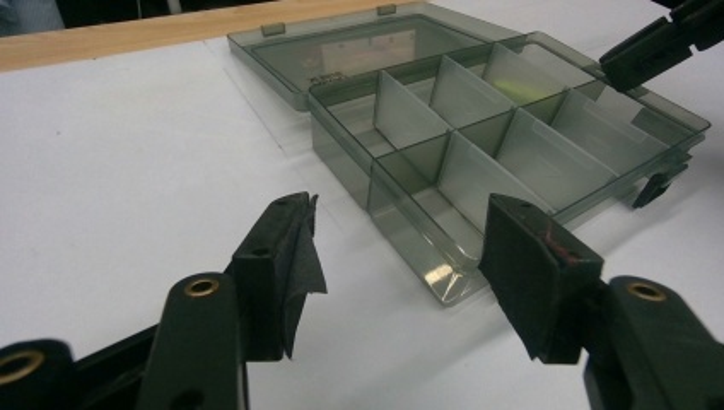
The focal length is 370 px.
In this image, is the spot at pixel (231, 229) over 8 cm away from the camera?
Yes.
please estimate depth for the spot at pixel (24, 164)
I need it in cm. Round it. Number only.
20
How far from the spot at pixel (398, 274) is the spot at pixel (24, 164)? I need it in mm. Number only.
212
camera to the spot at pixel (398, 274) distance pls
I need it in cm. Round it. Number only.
18
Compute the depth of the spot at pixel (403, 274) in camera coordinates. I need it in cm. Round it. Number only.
18
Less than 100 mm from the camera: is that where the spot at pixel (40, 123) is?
No.
